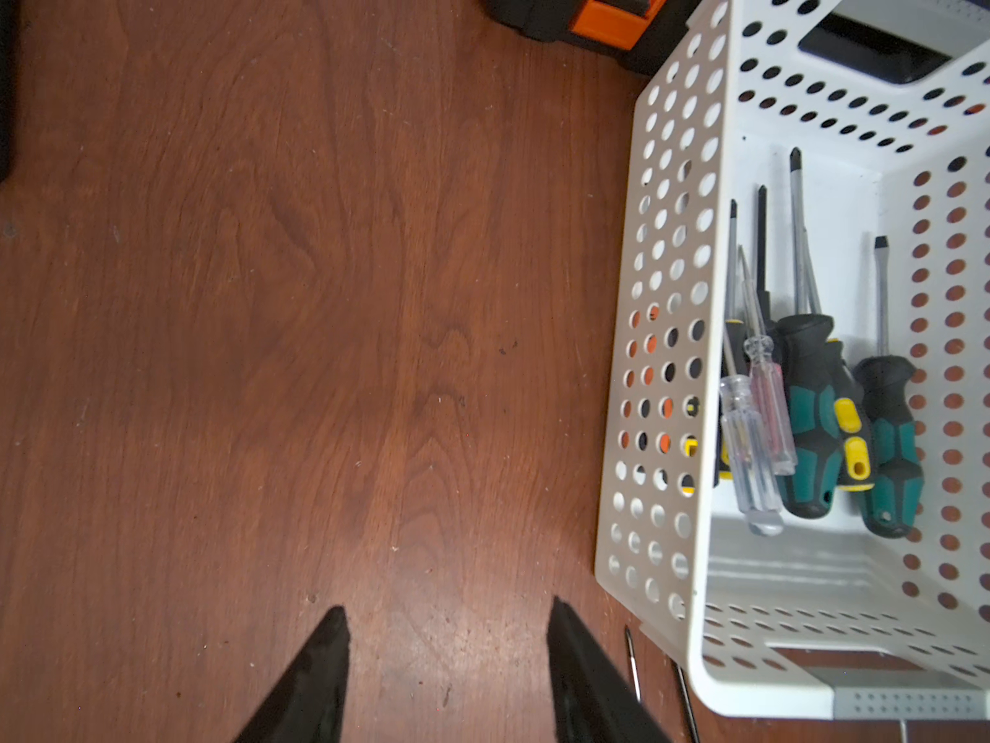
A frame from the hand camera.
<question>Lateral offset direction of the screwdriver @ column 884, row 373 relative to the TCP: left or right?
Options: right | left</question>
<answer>right</answer>
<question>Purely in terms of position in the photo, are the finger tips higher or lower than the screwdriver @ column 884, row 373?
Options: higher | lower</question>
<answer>lower</answer>
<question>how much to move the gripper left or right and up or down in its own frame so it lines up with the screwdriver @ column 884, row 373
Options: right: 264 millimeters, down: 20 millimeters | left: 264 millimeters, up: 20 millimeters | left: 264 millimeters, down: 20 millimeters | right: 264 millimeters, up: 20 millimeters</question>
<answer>right: 264 millimeters, down: 20 millimeters</answer>
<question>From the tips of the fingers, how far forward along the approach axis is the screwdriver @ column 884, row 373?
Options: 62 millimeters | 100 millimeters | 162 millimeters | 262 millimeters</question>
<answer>162 millimeters</answer>
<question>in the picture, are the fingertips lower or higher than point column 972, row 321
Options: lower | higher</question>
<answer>lower</answer>
